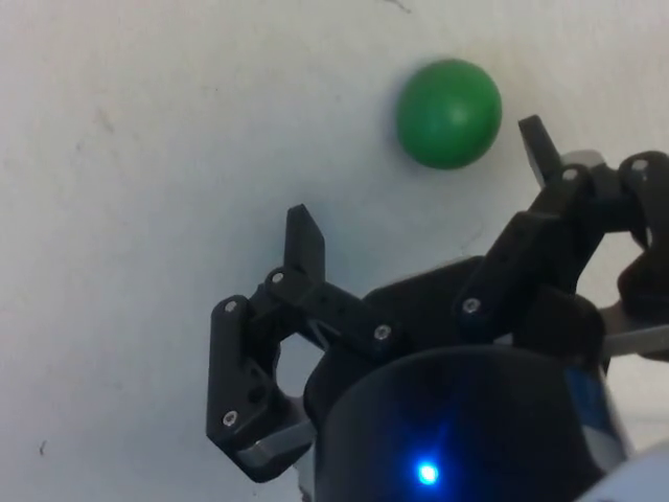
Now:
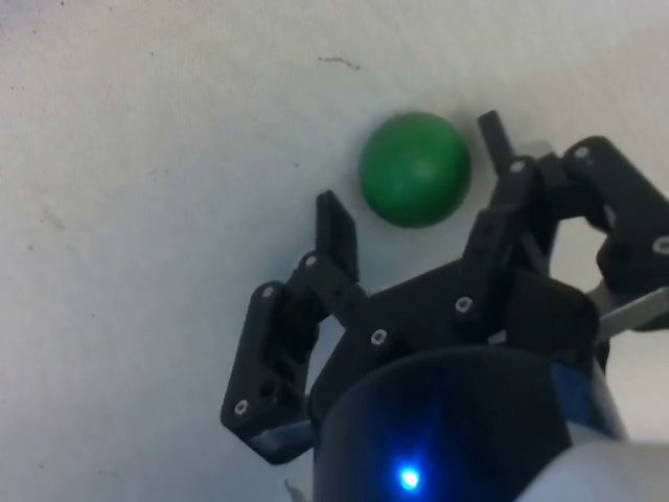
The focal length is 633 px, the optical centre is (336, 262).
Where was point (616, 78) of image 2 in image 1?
[643, 55]
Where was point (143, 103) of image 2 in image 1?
[206, 18]
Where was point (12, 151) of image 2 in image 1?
[77, 49]
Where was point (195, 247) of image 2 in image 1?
[232, 167]
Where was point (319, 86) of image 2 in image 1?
[371, 24]
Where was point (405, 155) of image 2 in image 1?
[443, 98]
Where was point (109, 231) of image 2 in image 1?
[154, 140]
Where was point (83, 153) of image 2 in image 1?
[142, 60]
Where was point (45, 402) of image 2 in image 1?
[68, 300]
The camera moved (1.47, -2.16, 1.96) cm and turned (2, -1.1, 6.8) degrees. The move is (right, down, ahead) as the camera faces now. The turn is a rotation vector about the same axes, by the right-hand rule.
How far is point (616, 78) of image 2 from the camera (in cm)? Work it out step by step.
Same point in image 1: (643, 55)
Lens distortion: small
With the camera's turn undone = (643, 55) rotated by (-2, 1.1, -6.8) degrees = (629, 42)
Disparity in y = 42 − 78 = -36 px
Pixels from centre = 42 − 262 = -220 px
Depth = (focal length × move down − pixels from centre × move ahead) ÷ disparity = (633 × (-2.16) − (-220) × 1.96) ÷ (-36) = (-1367.28 − (-431.2)) ÷ (-36) = -936.08 ÷ (-36) = 26.0 cm
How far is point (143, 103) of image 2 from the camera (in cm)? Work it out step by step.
Same point in image 1: (206, 18)
Lens distortion: small
With the camera's turn undone = (206, 18) rotated by (-2, 1.1, -6.8) degrees = (194, 60)
Disparity in x = 194 − 143 = 51 px
Pixels from centre = 194 − 336 = -142 px
Depth = (focal length × move right − pixels from centre × move ahead) ÷ disparity = (633 × 1.47 − (-142) × 1.96) ÷ 51 = (930.51 − (-278.32)) ÷ 51 = 1208.83 ÷ 51 = 23.7 cm
